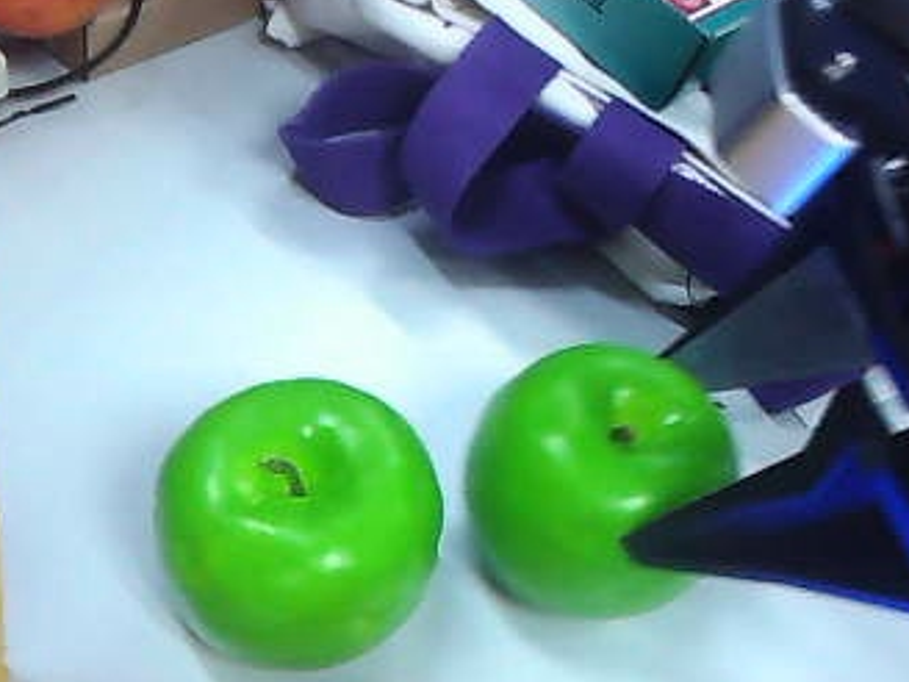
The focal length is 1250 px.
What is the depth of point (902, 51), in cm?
54.1
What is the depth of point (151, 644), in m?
0.363
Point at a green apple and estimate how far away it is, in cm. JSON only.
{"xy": [297, 505], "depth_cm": 32.2}
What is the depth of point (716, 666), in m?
0.392
